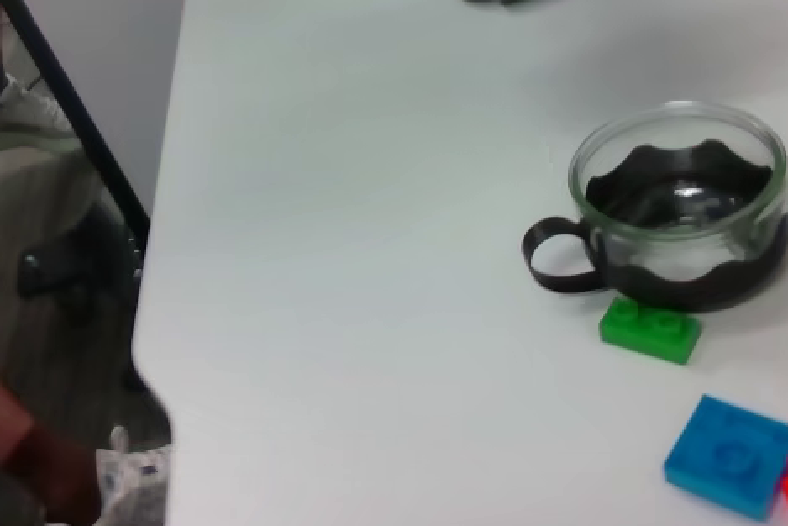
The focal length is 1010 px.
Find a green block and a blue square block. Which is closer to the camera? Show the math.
Green block: pixel (657, 333), depth ≈ 36.2 cm
Blue square block: pixel (730, 456), depth ≈ 31.7 cm
Compare the depths: 31.7 < 36.2
Answer: blue square block
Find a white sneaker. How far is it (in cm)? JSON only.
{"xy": [131, 476], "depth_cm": 116.3}
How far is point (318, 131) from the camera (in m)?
0.540
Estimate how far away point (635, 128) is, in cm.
39.9
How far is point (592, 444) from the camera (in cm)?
34.7
